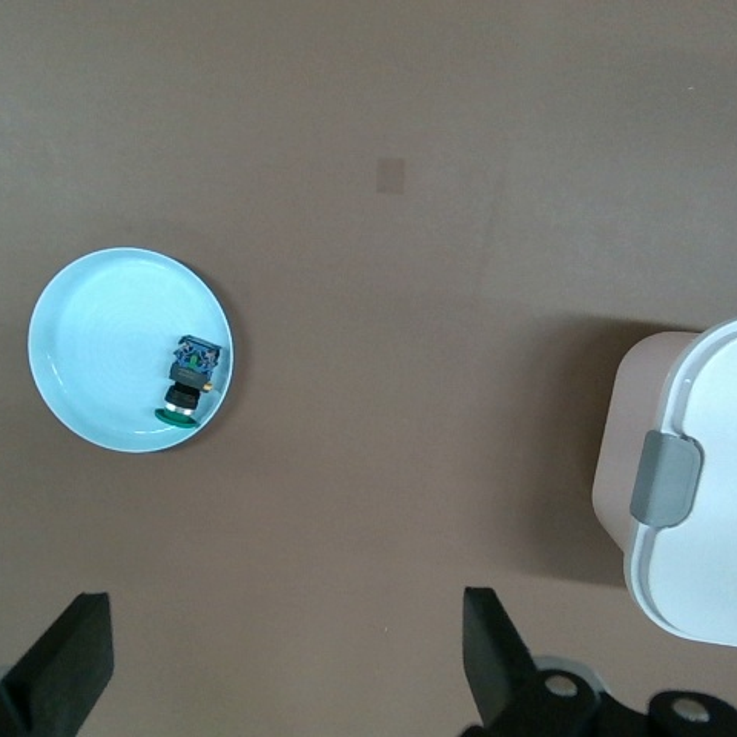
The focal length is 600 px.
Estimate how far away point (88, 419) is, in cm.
55.4
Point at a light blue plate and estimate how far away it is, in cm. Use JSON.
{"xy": [111, 318], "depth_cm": 53.7}
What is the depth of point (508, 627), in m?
0.127
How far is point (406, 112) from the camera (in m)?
0.504
